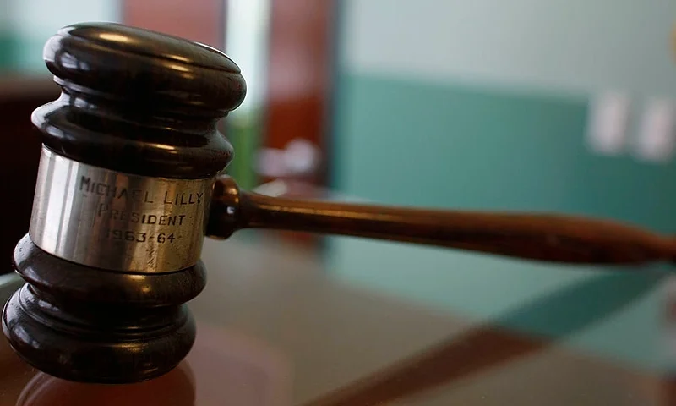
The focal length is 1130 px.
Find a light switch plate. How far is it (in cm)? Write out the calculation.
Pixel: (608, 123)
Endpoints: (604, 154), (613, 91)
Apparent size = sqrt((613 - 604)^2 + (154 - 91)^2) = 64 px
Actual size: about 11.2 cm
Depth = focal length * actual size / apparent size = 1130 * 11.2 / 64 = 197.8 cm
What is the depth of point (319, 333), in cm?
107.0
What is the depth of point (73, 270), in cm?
88.1
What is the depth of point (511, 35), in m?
2.123
